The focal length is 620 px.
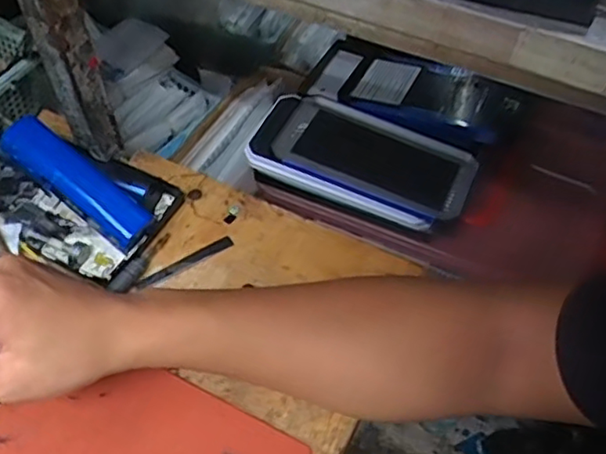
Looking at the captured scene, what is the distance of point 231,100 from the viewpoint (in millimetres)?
710

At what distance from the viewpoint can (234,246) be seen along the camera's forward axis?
504 mm

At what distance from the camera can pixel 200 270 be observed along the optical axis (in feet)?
1.618

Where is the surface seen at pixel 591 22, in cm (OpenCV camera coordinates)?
(13.9, -9.9, 29.9)

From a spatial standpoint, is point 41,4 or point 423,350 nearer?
point 423,350

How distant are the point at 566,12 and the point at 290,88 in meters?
0.454

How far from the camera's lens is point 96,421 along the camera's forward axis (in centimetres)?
42.0

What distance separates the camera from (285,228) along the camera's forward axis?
20.11 inches

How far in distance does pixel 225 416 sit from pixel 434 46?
269mm

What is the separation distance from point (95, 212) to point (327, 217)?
20.2 centimetres

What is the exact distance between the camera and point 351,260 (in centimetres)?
49.3

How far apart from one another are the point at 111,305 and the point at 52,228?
0.164 metres

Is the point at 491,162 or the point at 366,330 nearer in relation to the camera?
the point at 366,330

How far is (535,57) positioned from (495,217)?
0.836 ft

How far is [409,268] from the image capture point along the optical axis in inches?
19.22

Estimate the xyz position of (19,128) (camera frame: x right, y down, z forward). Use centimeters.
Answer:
(-21.9, -7.6, 48.1)

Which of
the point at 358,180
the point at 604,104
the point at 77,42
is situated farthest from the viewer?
the point at 358,180

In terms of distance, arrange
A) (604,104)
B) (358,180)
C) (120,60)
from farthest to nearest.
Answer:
(120,60)
(358,180)
(604,104)

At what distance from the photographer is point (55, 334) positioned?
1.163ft

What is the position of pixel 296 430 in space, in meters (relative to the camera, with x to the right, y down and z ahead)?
(-0.004, 0.137, 0.419)

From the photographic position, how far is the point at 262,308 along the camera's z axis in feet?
1.286

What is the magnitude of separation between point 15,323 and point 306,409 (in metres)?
0.194

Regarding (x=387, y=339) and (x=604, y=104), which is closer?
(x=604, y=104)
